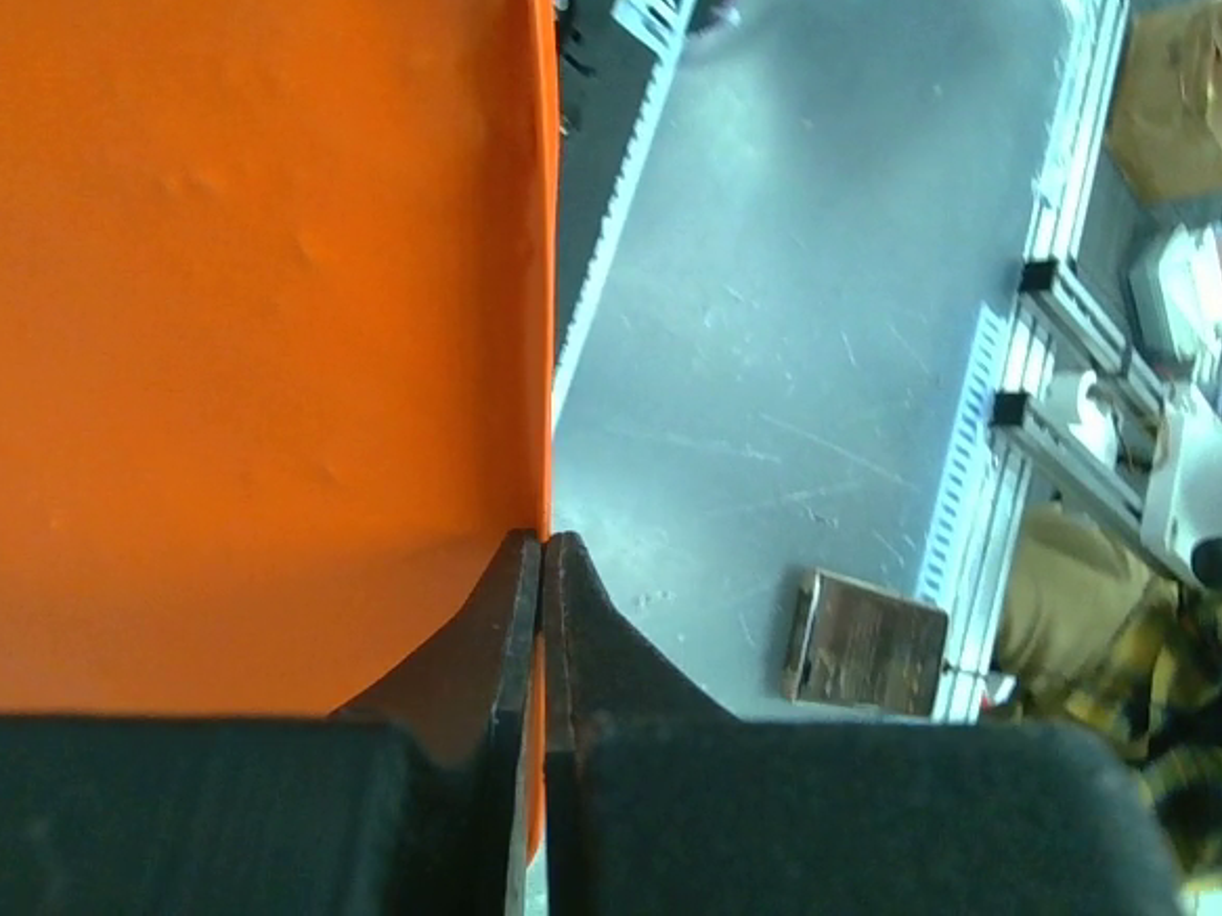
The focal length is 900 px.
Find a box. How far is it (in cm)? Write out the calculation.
Position in the image: (1189, 99)
Endpoints: (1186, 5), (1186, 195)
Span in pixels = 195 - 5 = 190 px
Physical span ≈ 57.9 cm
Distance = focal length * physical span / span in pixels = 900 * 57.9 / 190 = 274.3 cm
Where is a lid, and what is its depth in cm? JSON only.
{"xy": [110, 177], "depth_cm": 13.3}
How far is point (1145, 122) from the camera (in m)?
2.702
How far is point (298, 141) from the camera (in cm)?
12.9
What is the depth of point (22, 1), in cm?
12.4
